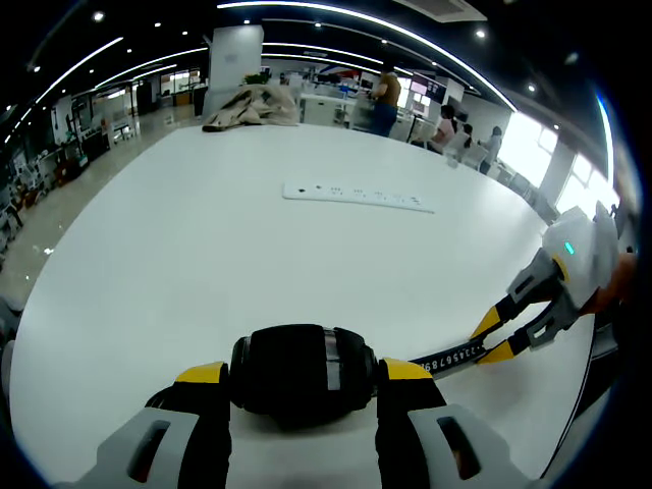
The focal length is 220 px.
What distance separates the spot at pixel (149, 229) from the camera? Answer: 9.5 in
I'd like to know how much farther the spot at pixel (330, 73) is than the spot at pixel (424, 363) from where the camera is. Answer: 132.0 in
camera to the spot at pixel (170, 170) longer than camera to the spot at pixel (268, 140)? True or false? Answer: false
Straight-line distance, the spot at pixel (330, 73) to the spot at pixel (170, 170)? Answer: 199.0 in
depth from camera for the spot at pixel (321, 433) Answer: 4.9 in
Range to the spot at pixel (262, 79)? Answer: 98.3 in
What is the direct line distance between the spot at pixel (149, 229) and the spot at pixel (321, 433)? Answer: 12.5 in
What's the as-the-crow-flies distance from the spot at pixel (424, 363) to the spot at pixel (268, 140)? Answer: 24.2 in
